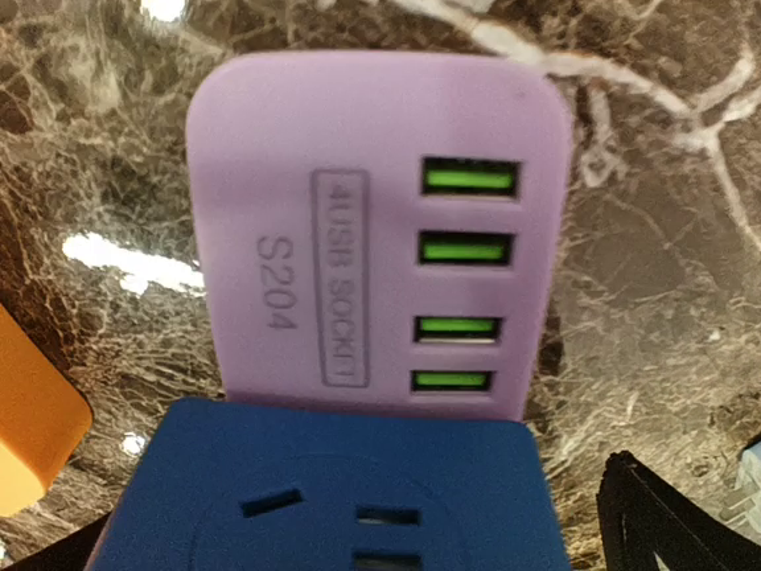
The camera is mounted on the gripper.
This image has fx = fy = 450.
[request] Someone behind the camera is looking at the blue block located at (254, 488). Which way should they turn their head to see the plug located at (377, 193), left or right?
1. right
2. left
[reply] 1
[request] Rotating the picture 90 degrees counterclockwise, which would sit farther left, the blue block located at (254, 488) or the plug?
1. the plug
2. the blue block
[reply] 1
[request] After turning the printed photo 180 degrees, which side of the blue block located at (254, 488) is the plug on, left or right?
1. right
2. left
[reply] 2
